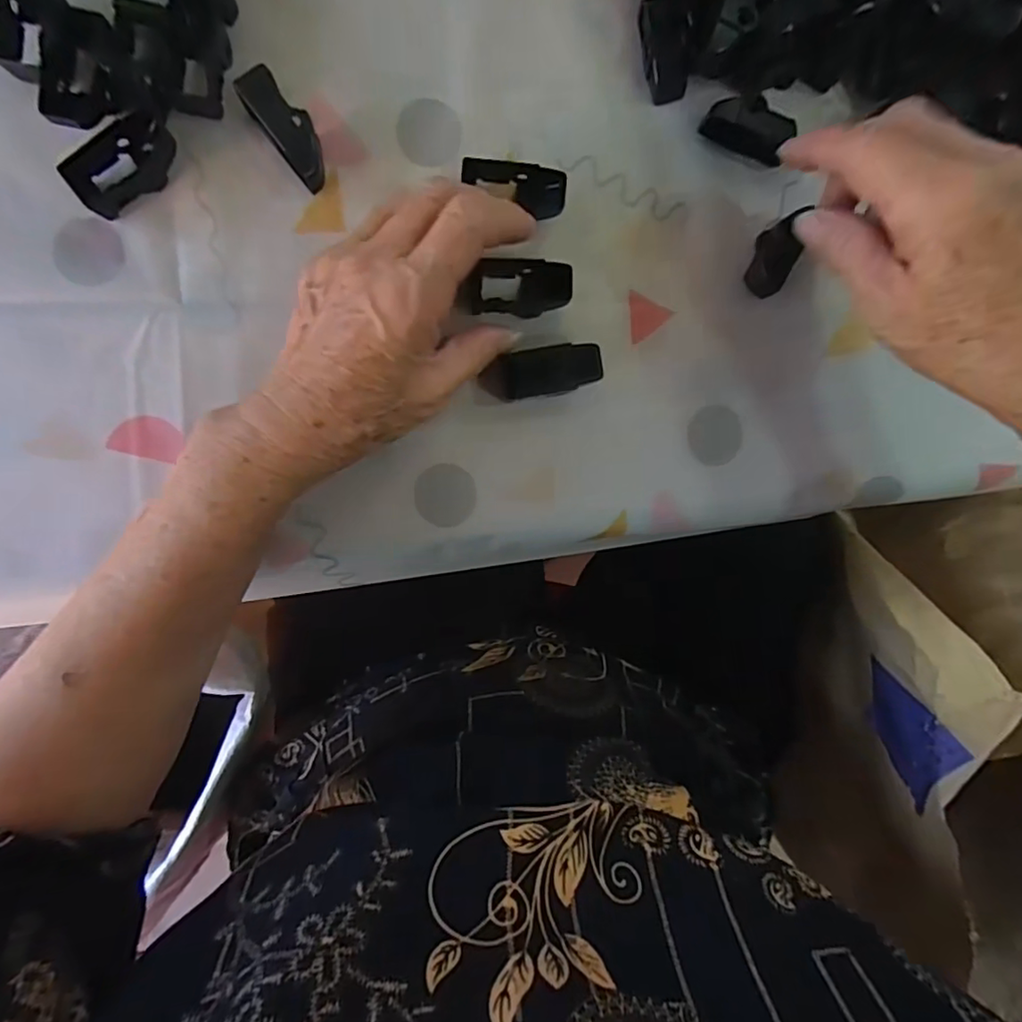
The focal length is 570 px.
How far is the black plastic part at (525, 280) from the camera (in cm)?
28.2
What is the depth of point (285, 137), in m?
0.257
